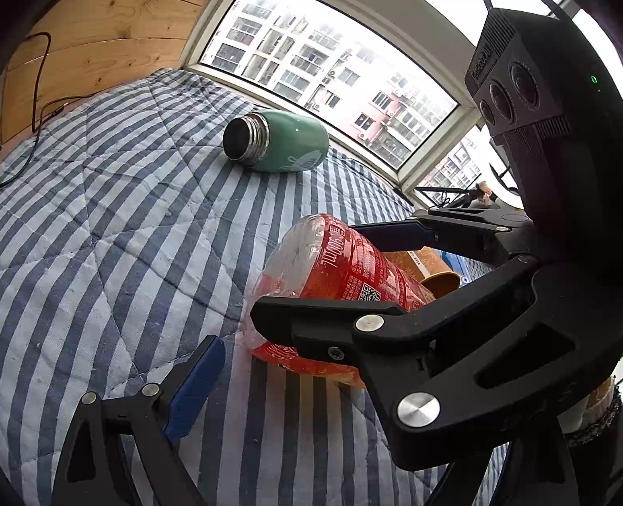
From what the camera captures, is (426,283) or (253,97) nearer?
(426,283)

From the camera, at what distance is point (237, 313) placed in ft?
0.481

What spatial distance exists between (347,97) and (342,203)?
1.335 ft

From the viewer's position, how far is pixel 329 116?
1.961 ft

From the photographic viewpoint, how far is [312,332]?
0.071 meters

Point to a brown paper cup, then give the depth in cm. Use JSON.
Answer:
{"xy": [434, 275], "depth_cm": 21.2}

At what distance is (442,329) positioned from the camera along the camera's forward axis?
2.01 inches

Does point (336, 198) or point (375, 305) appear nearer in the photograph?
point (375, 305)

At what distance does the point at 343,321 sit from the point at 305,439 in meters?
0.097

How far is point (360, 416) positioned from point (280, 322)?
0.380 ft

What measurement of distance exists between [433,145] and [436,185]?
14.1cm

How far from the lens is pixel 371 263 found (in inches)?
4.24

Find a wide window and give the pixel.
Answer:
(334,74)

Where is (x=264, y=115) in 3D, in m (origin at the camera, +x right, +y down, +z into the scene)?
(-0.049, -0.144, 0.228)

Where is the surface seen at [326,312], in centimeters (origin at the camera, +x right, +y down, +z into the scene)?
(0.5, 1.8, 7.4)

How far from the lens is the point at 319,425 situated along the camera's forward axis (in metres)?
0.124

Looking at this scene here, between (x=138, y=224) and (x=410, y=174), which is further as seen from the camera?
(x=410, y=174)

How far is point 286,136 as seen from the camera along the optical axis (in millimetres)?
242

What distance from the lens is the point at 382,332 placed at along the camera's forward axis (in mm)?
55
